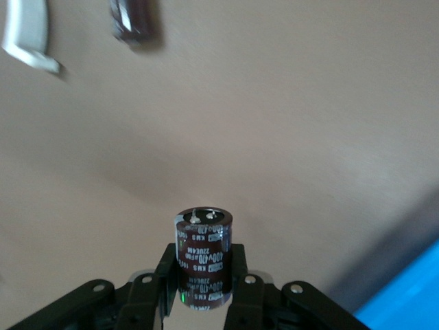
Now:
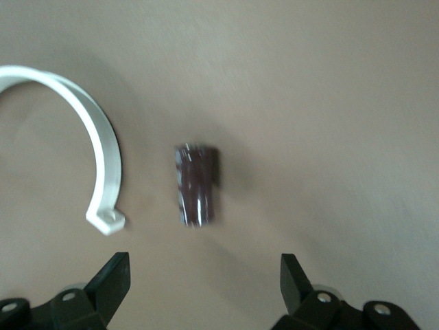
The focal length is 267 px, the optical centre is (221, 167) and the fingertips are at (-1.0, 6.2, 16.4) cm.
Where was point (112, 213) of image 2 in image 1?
[39, 54]
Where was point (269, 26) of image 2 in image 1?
out of view
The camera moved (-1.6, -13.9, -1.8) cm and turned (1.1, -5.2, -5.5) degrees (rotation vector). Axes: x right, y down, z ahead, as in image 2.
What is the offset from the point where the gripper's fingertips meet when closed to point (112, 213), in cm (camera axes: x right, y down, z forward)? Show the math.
Match in image 1: (39, 54)
Lens distortion: small
Without the rotation = (39, 54) rotated by (-1.1, 5.2, 5.5) degrees = (84, 51)
Disparity in y = 51 - 213 = -162 px
Pixels from centre = 51 - 167 = -116 px
Depth = (focal length × move down - pixels from centre × move ahead) / disparity = (267 × (-13.9) - (-116) × (-1.8)) / (-162) = (-3711.3 - 208.8) / (-162) = -3920.1 / (-162) = 24.2 cm
Right of the camera = (x - centre x) × depth / focal length = (112 - 221) × 24.2 / 267 = -9.9 cm
Down from the camera = (y - centre y) × depth / focal length = (213 - 167) × 24.2 / 267 = 4.2 cm
Offset = (right, down, depth) - fingertips = (-9.9, 4.2, 24.2) - (-1.0, 6.2, 16.4) = (-8.9, -2.0, 7.8) cm
Would closing now pinch that exact spot? no
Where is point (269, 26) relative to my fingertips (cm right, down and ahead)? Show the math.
Match in image 1: out of view, so can't triangulate
Estimated depth ≈ 19.8 cm
Right of the camera = (x - centre x) × depth / focal length = (269 - 221) × 19.8 / 267 = 3.6 cm
Down from the camera = (y - centre y) × depth / focal length = (26 - 167) × 19.8 / 267 = -10.5 cm
Offset = (right, down, depth) - fingertips = (3.6, -10.5, 19.8) - (-1.0, 6.2, 16.4) = (4.6, -16.7, 3.4) cm
Would closing now pinch that exact spot? no
